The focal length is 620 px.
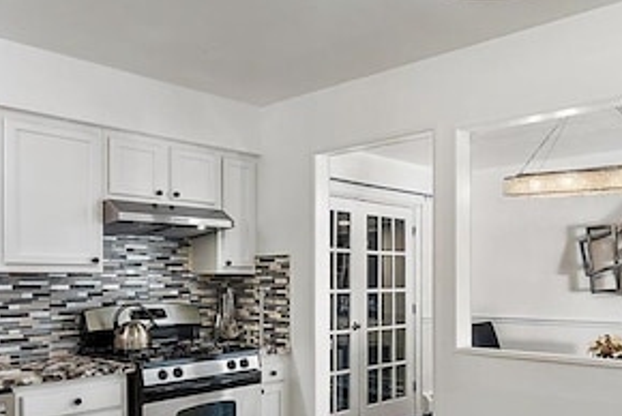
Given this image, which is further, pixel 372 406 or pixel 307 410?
pixel 372 406

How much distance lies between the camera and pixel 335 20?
9.46ft

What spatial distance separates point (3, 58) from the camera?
9.83 ft

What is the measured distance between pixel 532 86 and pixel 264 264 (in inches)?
76.5

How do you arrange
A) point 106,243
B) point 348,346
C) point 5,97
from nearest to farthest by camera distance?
point 5,97 < point 106,243 < point 348,346

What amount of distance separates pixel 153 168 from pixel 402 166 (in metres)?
2.65

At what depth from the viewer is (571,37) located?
2846mm

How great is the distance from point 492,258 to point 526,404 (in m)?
3.11

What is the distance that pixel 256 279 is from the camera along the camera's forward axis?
162 inches

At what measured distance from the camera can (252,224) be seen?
411 centimetres

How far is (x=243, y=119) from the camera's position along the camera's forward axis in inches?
162

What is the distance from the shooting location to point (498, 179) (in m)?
5.83

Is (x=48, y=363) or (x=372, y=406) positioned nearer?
(x=48, y=363)

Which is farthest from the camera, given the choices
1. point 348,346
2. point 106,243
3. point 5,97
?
point 348,346

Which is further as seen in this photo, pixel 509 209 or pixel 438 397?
pixel 509 209

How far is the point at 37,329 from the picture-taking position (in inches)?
130

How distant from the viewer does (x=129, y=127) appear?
3.47m

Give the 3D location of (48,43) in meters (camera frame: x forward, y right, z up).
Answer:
(3.08, -1.28, 0.78)

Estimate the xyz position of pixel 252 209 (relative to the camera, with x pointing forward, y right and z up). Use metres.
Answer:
(4.12, -0.39, -0.02)

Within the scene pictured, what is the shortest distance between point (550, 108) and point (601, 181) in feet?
3.95

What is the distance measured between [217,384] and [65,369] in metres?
0.85

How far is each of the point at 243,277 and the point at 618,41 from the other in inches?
100

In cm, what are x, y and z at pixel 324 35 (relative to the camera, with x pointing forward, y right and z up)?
(305, 6, 80)
